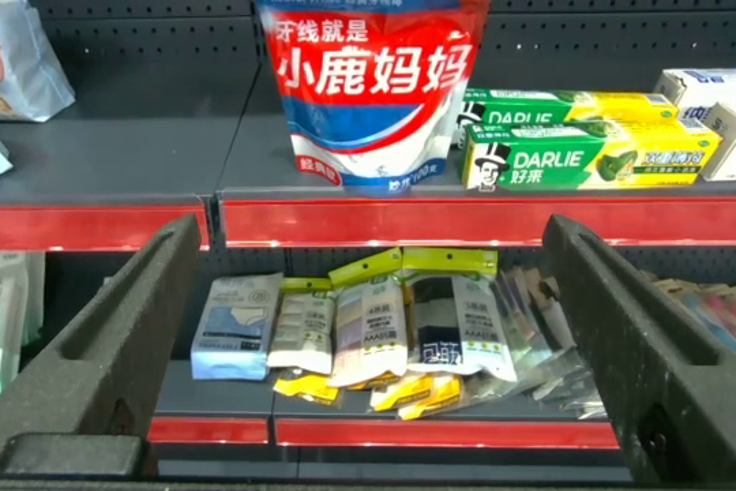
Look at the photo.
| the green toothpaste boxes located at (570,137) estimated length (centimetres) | 19.9 |
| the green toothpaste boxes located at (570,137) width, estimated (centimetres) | 5.3 |
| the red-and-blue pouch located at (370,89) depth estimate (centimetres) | 30.2 |
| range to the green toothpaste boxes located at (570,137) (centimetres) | 33.8 |
